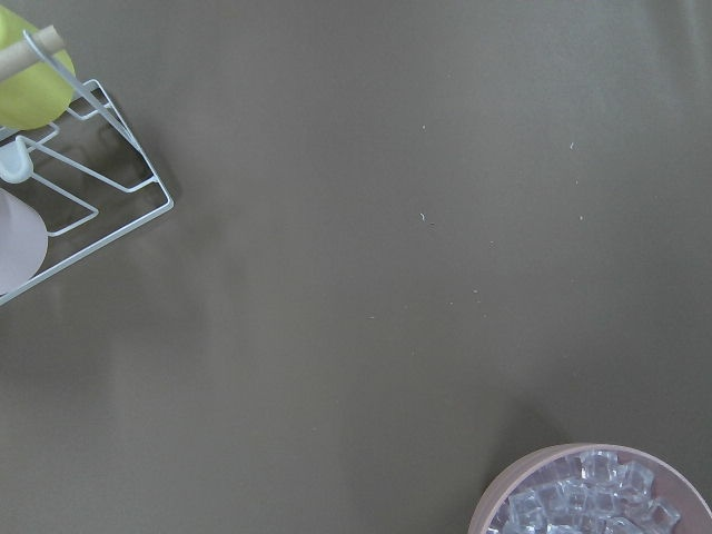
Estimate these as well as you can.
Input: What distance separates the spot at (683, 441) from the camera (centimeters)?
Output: 48.6 cm.
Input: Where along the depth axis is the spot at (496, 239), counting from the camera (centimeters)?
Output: 48.8 cm.
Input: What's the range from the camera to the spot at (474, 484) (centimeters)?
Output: 46.2 cm.
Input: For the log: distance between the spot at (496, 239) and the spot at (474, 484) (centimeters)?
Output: 22.3 cm.
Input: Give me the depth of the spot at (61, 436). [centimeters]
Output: 43.2 cm.
